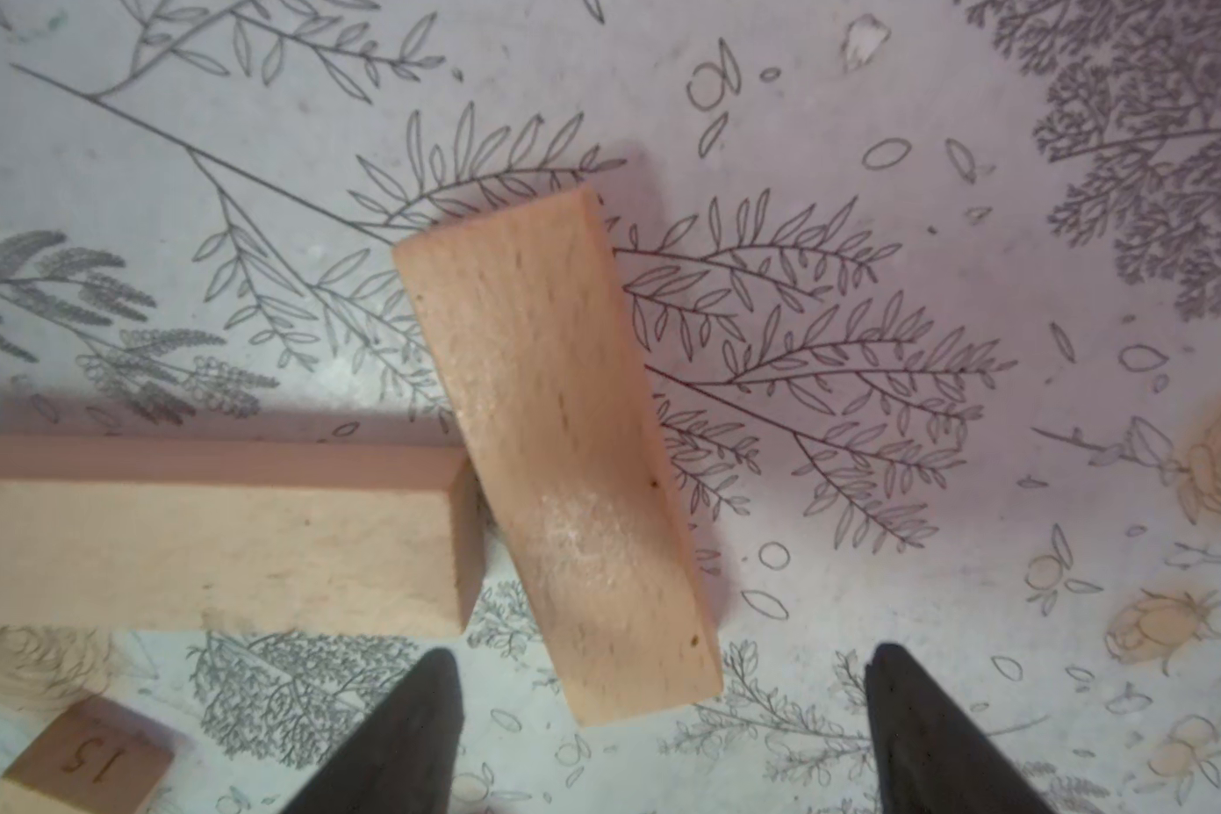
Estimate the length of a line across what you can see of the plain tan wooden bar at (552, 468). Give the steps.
Real size ≈ 3.0 cm
Opposite edges: (483, 488), (662, 437)
Apparent size = √((662 - 483)² + (488 - 437)²) = 186 px
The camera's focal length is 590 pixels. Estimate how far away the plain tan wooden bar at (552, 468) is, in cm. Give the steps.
Depth = focal length × real size / apparent size = 590 × 3.0 / 186 = 9.5 cm
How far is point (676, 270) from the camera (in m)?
0.10
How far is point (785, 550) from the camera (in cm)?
12.0
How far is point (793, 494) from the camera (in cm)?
11.5
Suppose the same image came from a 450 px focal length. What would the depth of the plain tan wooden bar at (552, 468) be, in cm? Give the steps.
Depth = focal length × real size / apparent size = 450 × 3.0 / 186 = 7.3 cm
